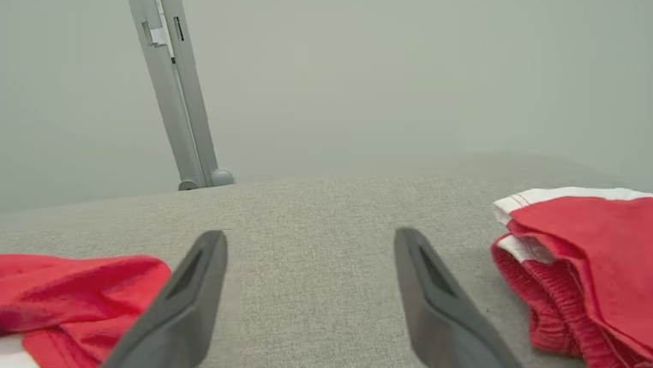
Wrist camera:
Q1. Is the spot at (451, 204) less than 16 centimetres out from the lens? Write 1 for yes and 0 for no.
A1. 0

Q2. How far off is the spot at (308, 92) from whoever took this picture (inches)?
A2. About 27.9 inches from the camera.

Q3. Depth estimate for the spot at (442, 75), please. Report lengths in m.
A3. I'd estimate 0.714 metres.

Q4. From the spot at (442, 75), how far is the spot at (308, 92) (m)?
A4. Roughly 0.218 metres.

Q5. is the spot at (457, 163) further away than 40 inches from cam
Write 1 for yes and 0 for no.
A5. 0

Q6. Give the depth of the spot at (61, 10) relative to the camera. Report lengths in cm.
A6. The spot at (61, 10) sits about 59.5 centimetres away.

